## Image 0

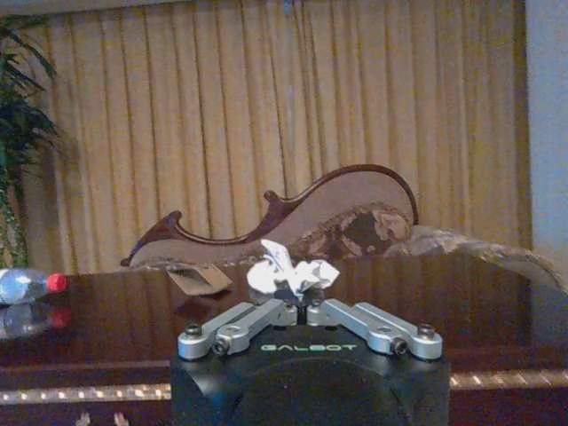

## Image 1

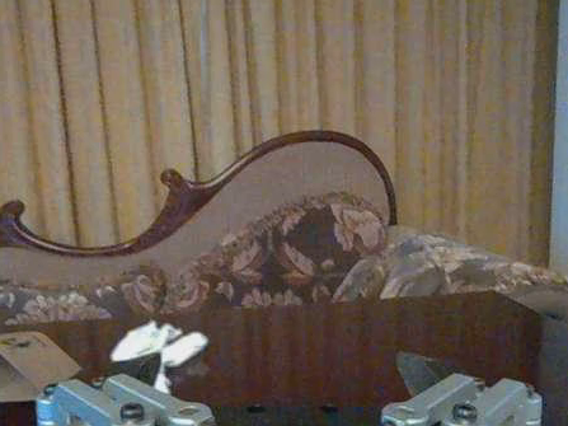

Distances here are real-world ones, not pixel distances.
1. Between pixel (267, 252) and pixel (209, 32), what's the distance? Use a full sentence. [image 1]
Pixel (267, 252) and pixel (209, 32) are 1.16 m apart.
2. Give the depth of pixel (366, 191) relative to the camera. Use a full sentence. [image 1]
Judging by eye, pixel (366, 191) is 1.79 m from the camera.
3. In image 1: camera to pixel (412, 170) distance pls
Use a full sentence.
Looking through the camera, pixel (412, 170) is about 2.43 m away.
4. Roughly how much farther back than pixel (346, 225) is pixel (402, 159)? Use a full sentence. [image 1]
The depth of pixel (402, 159) exceeds that of pixel (346, 225) by 0.87 m.
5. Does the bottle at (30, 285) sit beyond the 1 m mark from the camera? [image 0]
nope
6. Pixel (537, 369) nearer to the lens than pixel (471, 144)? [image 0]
yep
